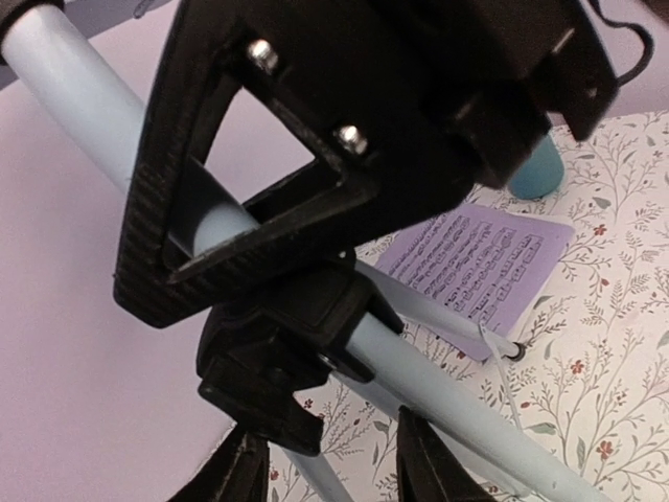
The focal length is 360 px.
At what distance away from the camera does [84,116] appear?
0.06 m

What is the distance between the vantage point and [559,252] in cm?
37.5

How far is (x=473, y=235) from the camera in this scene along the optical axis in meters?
0.50

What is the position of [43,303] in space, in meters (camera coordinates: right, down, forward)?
(-0.422, 0.084, 0.402)

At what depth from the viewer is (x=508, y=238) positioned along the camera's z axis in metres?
0.45

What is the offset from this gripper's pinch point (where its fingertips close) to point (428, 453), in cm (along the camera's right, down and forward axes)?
(2.1, -0.6, -2.6)

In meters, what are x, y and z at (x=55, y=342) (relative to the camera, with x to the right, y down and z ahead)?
(-0.411, 0.143, 0.410)

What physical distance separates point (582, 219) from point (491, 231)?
13.7 cm

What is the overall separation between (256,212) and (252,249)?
0.138 ft

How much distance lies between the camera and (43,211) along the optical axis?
1.324 feet

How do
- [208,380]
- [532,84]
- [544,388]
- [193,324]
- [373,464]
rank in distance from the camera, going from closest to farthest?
[532,84] < [208,380] < [544,388] < [373,464] < [193,324]

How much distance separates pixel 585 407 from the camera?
24.0 centimetres

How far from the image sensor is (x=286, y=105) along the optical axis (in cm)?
6.2

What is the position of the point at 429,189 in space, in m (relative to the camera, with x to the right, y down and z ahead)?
(0.019, -0.011, 0.067)

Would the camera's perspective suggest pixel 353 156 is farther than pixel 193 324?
No

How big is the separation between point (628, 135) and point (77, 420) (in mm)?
962

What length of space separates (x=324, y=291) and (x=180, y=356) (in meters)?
0.54

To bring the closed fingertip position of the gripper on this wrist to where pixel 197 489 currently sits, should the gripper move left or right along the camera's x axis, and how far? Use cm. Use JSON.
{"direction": "left", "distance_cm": 2.6}

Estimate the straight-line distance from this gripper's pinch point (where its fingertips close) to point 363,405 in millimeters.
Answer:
361

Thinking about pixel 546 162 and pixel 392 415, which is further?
pixel 546 162

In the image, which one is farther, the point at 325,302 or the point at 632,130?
the point at 632,130

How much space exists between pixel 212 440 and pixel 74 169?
0.50 meters

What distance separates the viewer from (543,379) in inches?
11.43

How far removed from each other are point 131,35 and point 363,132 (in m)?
0.63

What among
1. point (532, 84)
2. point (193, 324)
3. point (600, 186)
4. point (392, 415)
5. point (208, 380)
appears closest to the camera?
point (532, 84)

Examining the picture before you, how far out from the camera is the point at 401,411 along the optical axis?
0.09 m

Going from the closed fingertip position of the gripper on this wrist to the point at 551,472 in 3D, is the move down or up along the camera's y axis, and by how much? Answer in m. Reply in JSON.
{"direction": "down", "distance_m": 0.018}
